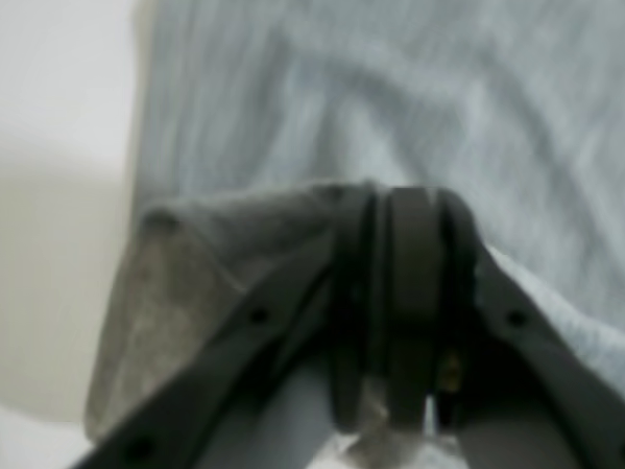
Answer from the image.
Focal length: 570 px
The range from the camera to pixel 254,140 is 23 centimetres.
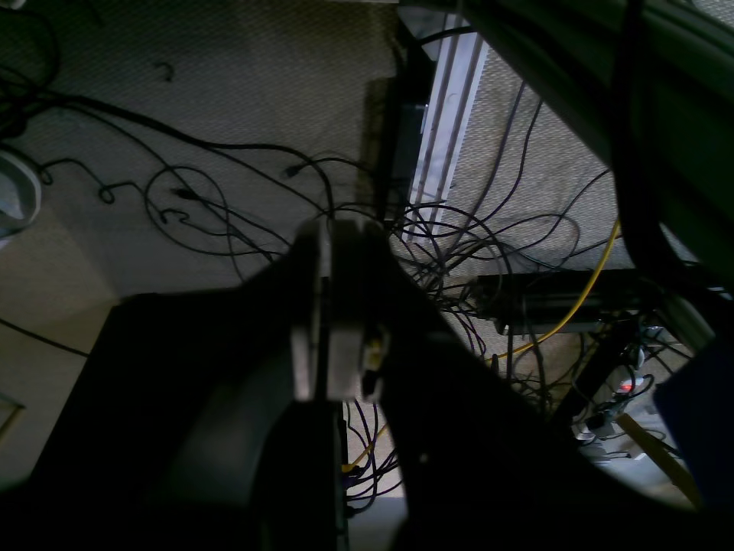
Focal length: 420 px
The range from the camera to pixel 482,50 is 61 centimetres.
